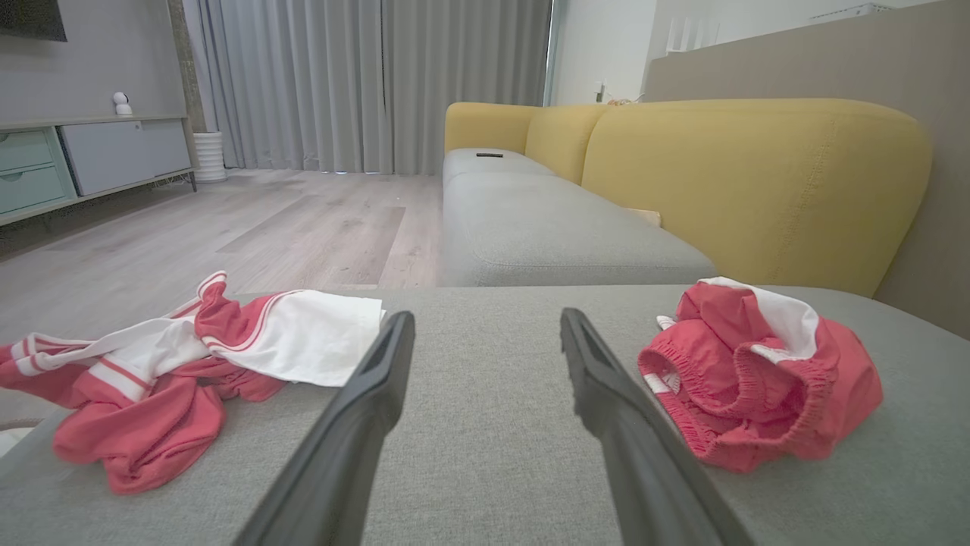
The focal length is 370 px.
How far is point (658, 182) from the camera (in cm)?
111.3
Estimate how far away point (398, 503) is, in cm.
22.0
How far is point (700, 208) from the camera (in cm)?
91.9
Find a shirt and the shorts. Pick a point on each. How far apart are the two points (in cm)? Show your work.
Shirt: pixel (189, 365), depth ~ 26.6 cm
Shorts: pixel (758, 374), depth ~ 24.2 cm
Gap in the image plane ~ 40.1 cm
Depth gap = 26.6 - 24.2 = 2.4 cm
Total distance = sqrt(gap in the image plane**2 + depth gap**2) = sqrt(40.1**2 + 2.4**2) = 40.2 cm
